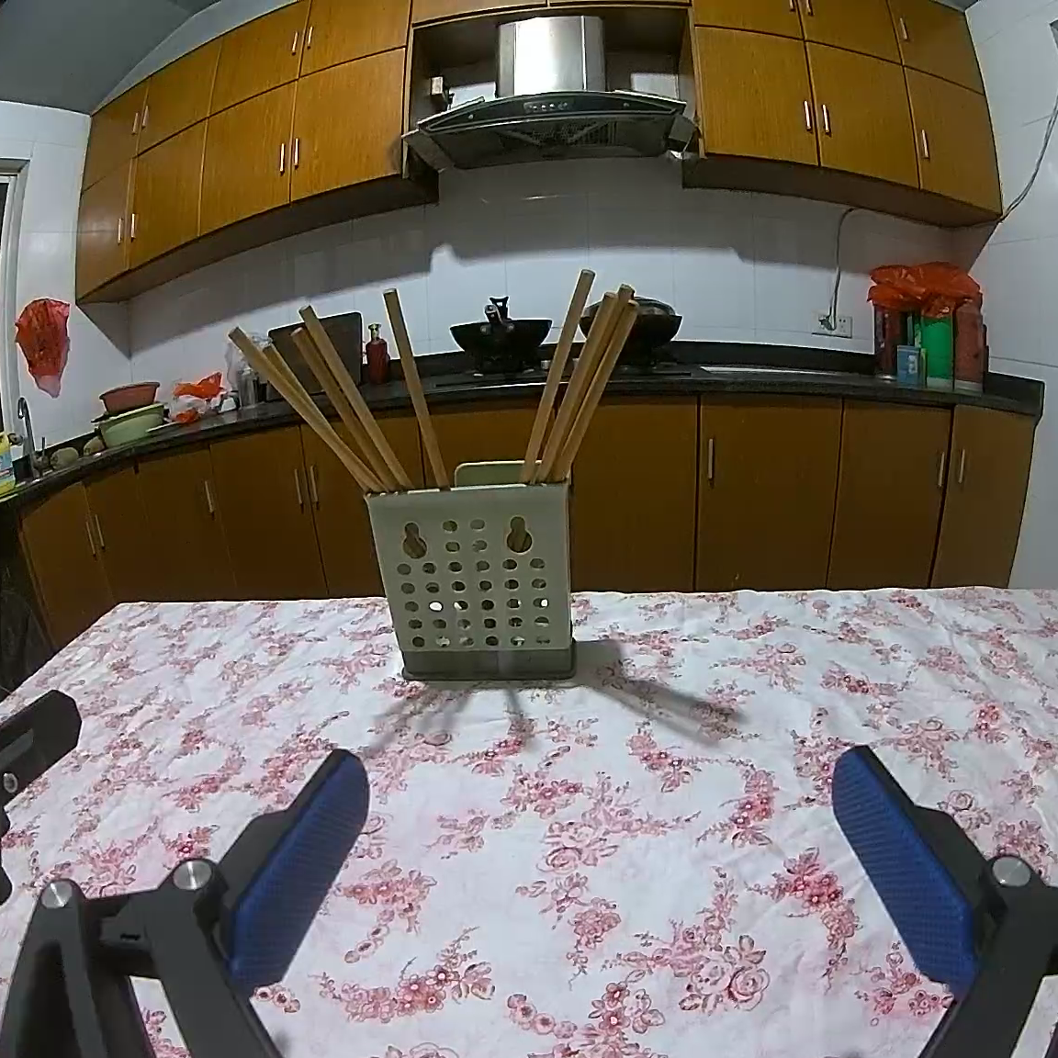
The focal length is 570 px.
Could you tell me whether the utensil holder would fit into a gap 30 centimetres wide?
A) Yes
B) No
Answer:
A)
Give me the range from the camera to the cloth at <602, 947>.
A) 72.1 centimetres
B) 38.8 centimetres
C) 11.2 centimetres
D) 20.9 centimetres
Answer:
D)
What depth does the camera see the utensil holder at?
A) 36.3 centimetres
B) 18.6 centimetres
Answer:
A)
